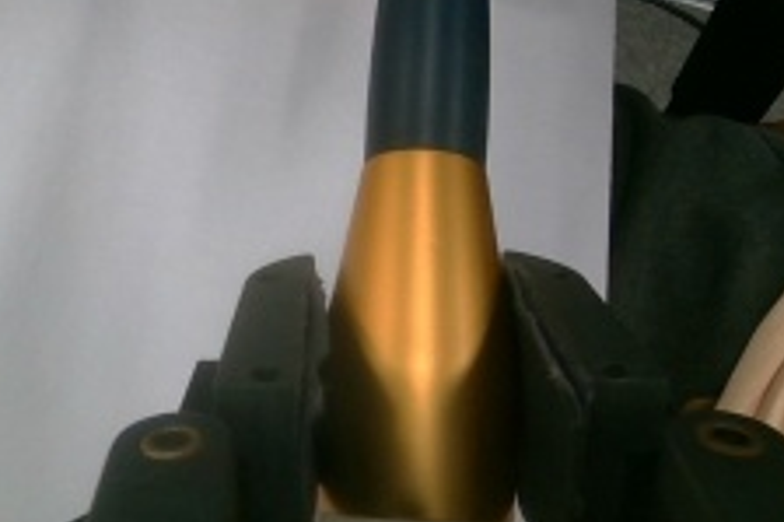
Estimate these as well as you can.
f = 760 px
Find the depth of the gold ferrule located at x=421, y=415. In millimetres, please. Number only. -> 76
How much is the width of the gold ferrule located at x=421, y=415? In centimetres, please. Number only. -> 1.8
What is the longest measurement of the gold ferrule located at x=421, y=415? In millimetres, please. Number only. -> 38
